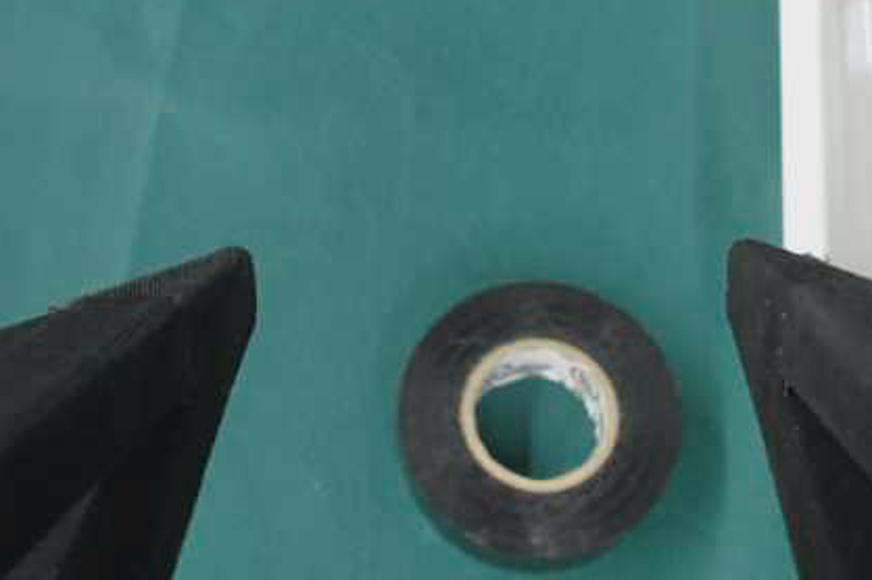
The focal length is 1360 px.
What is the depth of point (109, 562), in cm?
12.3
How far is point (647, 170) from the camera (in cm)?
35.4
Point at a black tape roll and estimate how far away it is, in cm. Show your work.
Pixel: (526, 328)
Edge pixels: (539, 282), (539, 564)
Apparent span = 564 - 282 = 282 px
Actual span ≈ 6.6 cm
Distance = focal length · actual span / apparent span = 1360 · 6.6 / 282 = 31.8 cm
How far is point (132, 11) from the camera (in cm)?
36.2
